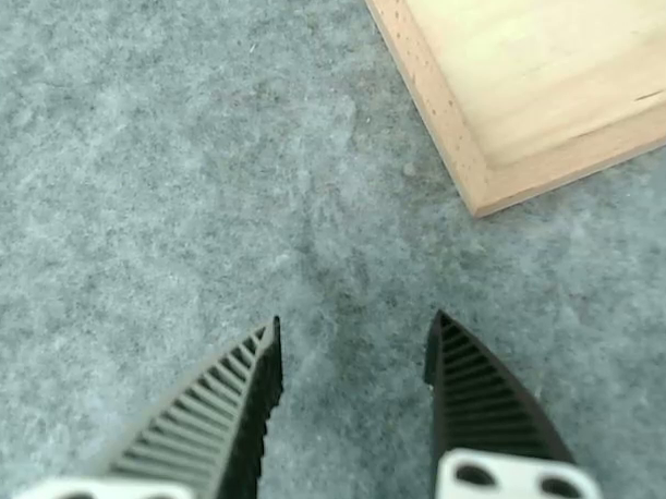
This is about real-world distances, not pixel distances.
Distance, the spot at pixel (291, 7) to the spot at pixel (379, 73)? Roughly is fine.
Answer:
~0.04 m
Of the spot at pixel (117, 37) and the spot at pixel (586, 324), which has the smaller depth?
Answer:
The spot at pixel (586, 324)
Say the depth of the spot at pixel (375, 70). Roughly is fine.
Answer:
~0.17 m
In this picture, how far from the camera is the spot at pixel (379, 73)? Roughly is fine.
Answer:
~0.17 m
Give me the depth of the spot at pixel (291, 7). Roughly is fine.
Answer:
~0.18 m
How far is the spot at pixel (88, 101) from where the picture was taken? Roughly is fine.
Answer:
~0.18 m
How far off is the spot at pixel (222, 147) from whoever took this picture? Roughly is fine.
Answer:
~0.17 m
